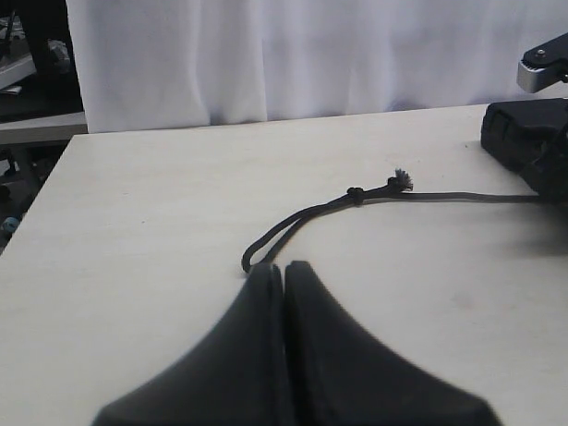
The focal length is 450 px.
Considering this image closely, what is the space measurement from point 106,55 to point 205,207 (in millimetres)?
272

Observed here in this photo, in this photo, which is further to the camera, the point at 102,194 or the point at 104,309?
the point at 102,194

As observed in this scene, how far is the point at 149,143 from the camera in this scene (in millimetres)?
629

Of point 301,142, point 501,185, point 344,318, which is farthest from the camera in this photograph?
point 301,142

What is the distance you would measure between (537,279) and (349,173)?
0.750ft

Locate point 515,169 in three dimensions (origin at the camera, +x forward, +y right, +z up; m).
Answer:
(0.532, 0.268, 0.051)

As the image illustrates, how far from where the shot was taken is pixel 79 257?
432mm

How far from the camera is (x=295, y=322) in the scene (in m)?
0.091

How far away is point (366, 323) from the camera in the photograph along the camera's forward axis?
1.173ft

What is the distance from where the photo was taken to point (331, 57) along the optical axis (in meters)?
0.639

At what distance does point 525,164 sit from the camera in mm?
489

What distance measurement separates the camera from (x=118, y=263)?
1.387 feet

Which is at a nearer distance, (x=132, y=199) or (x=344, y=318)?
(x=344, y=318)

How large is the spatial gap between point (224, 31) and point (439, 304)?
17.07 inches

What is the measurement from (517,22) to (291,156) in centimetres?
38.1

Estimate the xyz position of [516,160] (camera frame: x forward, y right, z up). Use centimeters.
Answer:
(51.0, 25.8, 5.9)

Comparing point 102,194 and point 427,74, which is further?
point 427,74

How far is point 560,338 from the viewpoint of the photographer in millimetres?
341

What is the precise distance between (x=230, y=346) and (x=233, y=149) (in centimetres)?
54.6

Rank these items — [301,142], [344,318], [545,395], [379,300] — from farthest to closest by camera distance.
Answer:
[301,142]
[379,300]
[545,395]
[344,318]

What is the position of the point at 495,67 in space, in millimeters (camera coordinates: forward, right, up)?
(680, 315, 217)

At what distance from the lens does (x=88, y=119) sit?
647mm

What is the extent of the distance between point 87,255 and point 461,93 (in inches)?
22.57
